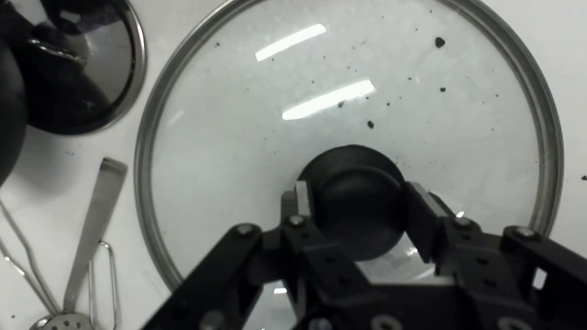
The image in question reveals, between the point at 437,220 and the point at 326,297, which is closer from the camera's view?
the point at 326,297

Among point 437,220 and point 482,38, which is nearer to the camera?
point 437,220

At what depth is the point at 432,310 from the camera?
0.087 metres

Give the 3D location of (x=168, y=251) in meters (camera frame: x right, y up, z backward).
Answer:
(-0.084, -0.058, -0.227)

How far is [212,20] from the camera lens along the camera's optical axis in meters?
0.201

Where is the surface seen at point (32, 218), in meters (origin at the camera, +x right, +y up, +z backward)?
(-0.175, -0.035, -0.225)

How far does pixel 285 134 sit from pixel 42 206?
0.552ft

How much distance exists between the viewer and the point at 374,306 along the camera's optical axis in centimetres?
7.7

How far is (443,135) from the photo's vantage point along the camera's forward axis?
8.32 inches

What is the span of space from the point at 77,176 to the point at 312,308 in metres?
0.191

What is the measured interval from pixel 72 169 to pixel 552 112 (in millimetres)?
301

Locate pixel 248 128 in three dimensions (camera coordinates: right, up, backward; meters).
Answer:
(-0.029, 0.024, -0.212)

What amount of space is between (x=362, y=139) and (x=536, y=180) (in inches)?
4.49

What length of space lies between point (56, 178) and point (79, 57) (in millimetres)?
80

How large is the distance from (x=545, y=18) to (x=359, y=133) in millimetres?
128

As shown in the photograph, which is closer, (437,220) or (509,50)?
(437,220)

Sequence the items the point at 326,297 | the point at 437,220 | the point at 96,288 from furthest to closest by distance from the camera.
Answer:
1. the point at 96,288
2. the point at 437,220
3. the point at 326,297

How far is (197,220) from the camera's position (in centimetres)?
22.3

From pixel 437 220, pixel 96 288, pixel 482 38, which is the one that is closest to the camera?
pixel 437 220

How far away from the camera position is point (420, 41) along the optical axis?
20.3cm

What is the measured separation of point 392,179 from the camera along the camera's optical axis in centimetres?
16.0

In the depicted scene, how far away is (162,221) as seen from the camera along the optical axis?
0.223 meters

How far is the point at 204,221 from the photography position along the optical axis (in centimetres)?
22.3
